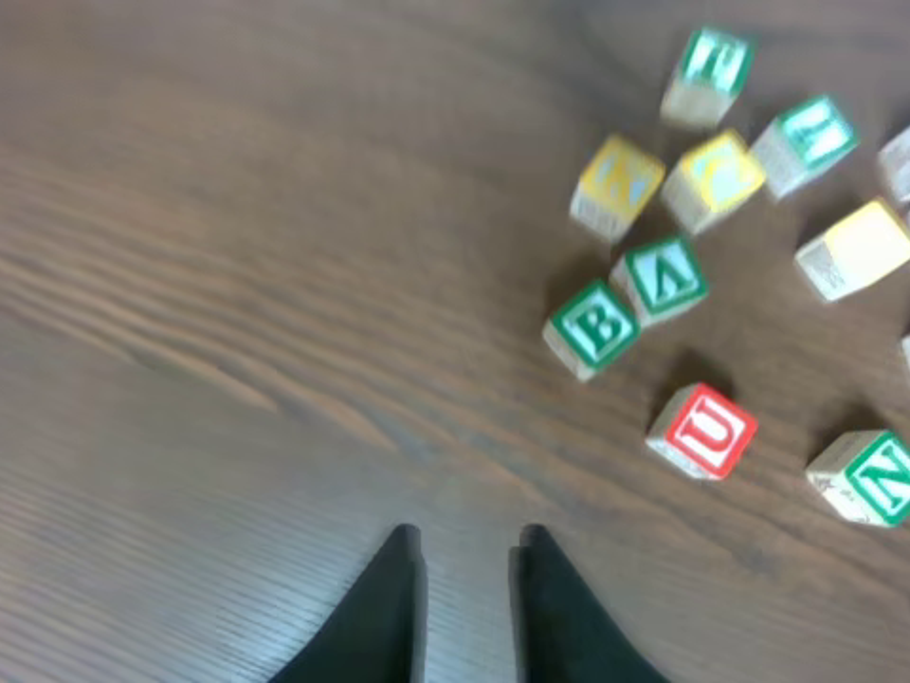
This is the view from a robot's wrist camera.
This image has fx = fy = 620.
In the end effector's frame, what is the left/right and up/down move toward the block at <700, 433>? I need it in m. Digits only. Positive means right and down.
(0.100, 0.076)
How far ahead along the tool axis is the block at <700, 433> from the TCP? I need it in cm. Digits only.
14.5
